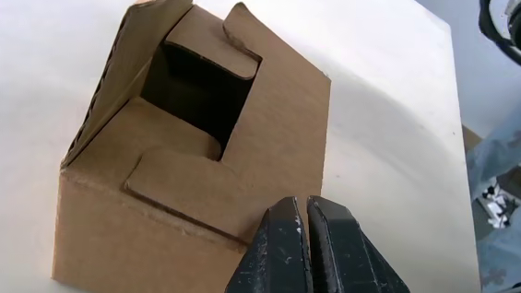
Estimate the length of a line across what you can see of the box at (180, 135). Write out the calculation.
Real span ≈ 7.0 cm
Edges: (93, 98), (318, 193)
Apparent span = sqrt((318 - 93)^2 + (193 - 98)^2) = 244 px
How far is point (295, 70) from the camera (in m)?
0.151
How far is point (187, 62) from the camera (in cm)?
14.3
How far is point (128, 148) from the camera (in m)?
0.099
